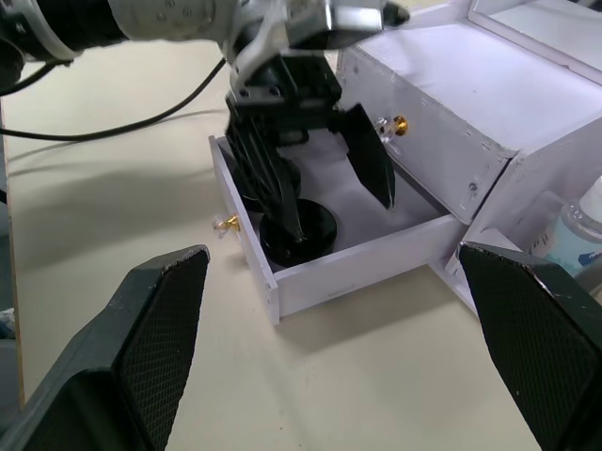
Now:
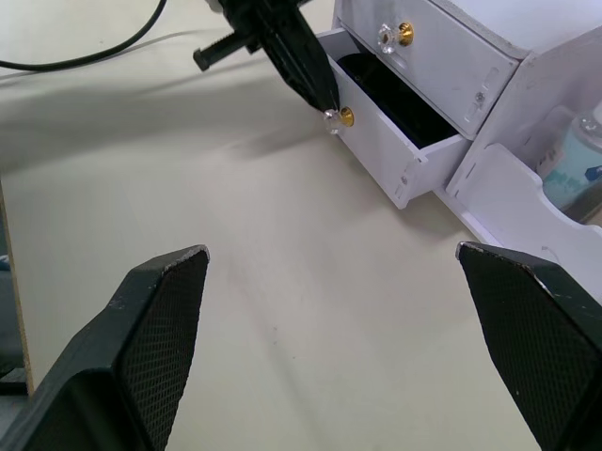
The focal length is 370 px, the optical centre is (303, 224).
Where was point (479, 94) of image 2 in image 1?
[472, 184]
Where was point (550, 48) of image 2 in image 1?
[535, 149]
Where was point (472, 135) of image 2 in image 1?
[468, 220]
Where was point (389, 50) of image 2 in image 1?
[387, 139]
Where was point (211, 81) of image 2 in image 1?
hidden
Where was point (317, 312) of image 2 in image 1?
[320, 396]
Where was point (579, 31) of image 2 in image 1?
[560, 133]
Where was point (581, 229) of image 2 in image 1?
hidden
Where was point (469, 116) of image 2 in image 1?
[465, 204]
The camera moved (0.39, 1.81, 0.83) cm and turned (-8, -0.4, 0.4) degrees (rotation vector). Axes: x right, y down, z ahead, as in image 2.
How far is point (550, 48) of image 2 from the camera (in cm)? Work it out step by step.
Match in image 1: (535, 149)
Lens distortion: small
Without the rotation = (535, 149) rotated by (8, 0.4, -0.4) degrees = (547, 91)
Parallax in y = 91 − 48 = 43 px
Pixels from centre = 91 − 224 = -133 px
Depth = (focal length × move down − pixels from centre × move ahead) ÷ parallax = (370 × 1.81 − (-133) × 0.83) ÷ 43 = (669.7 − (-110.39)) ÷ 43 = 780.09 ÷ 43 = 18.1 cm
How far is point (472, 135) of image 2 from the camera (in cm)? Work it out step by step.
Match in image 1: (468, 220)
Lens distortion: small
Without the rotation = (468, 220) rotated by (8, 0.4, -0.4) degrees = (473, 167)
Parallax in y = 167 − 135 = 32 px
Pixels from centre = 167 − 224 = -57 px
Depth = (focal length × move down − pixels from centre × move ahead) ÷ parallax = (370 × 1.81 − (-57) × 0.83) ÷ 32 = (669.7 − (-47.31)) ÷ 32 = 717.01 ÷ 32 = 22.4 cm
